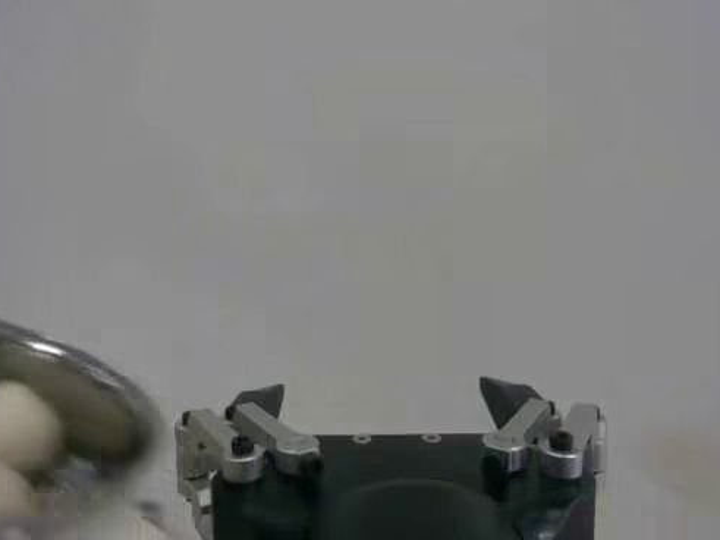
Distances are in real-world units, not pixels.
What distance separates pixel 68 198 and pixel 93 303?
16.7cm

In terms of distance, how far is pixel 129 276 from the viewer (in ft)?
2.20

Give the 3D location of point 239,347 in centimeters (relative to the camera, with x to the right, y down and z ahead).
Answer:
(-15.5, 9.9, 62.0)

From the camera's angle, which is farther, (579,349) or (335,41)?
(335,41)

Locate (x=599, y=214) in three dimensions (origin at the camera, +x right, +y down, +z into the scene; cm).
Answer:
(27.8, -6.4, 55.9)

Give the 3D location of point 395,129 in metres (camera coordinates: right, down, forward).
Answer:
(0.046, -0.184, 0.641)

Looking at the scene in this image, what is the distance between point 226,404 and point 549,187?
481 millimetres

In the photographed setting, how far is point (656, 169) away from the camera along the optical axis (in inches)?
21.87

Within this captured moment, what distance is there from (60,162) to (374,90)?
19.03 inches

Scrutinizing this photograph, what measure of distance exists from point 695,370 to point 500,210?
0.27m

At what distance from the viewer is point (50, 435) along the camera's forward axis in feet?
1.21

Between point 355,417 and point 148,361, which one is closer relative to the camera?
point 355,417

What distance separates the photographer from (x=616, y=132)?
574 millimetres

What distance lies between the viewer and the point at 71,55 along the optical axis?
0.77 meters

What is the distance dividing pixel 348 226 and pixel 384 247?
0.183 ft

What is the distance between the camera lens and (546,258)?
56.1cm

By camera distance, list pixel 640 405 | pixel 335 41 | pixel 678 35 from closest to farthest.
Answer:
1. pixel 640 405
2. pixel 678 35
3. pixel 335 41

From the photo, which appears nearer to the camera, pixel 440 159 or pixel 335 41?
pixel 440 159

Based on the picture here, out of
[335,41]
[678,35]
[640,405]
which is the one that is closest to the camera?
[640,405]

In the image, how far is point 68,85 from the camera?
0.75 metres

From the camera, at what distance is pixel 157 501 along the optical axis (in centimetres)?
61.3

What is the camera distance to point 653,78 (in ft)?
1.90

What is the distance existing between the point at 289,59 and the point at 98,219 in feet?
1.17
